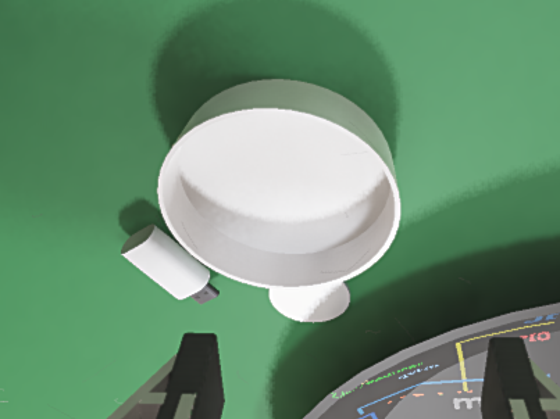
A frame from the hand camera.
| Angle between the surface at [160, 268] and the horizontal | 1° |
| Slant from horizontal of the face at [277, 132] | 0° |
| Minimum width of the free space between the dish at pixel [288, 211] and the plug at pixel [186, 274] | 1.3 cm |
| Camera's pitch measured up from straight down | 43° |
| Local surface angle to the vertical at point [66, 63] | 90° |
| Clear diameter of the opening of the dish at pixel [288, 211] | 5.7 cm |
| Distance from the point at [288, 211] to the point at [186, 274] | 3.8 cm |
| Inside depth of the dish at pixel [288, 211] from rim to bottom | 1.1 cm |
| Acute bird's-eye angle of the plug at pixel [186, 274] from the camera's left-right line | 50° |
